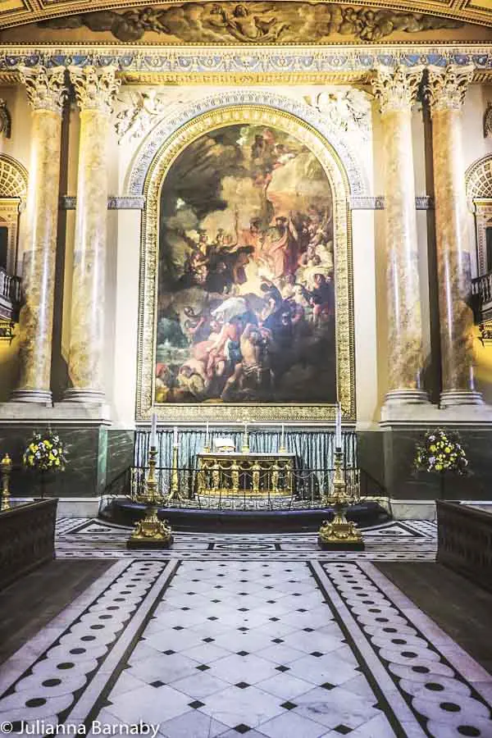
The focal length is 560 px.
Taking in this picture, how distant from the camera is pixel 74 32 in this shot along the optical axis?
1270 cm

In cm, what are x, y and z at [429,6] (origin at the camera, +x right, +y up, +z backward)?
(407, 807, -1255)

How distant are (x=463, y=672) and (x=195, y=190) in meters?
11.5

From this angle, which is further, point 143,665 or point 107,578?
point 107,578

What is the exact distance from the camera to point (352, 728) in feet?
9.45

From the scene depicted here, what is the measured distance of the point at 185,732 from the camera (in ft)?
9.28

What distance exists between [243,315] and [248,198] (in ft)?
9.00

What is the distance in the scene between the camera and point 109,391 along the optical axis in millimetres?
12297

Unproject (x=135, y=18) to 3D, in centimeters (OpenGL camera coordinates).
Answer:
(-250, 793, -1277)

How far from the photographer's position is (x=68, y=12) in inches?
497

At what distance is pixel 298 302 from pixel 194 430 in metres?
3.63

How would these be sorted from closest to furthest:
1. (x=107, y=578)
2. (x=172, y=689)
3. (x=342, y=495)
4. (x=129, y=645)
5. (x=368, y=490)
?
1. (x=172, y=689)
2. (x=129, y=645)
3. (x=107, y=578)
4. (x=342, y=495)
5. (x=368, y=490)

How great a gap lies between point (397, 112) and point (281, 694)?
12213mm

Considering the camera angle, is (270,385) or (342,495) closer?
(342,495)

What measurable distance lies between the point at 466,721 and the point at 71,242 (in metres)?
11.7

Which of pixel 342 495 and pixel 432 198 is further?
pixel 432 198

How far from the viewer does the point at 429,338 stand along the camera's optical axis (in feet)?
39.8

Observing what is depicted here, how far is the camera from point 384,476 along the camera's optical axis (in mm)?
11578

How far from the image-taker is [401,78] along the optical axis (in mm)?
12422

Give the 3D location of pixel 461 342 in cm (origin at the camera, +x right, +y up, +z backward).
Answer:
(442, 55, -1158)

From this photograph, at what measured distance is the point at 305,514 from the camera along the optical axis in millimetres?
9156

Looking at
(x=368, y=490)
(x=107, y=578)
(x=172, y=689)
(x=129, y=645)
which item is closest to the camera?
(x=172, y=689)

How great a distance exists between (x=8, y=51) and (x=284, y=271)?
7.82 metres
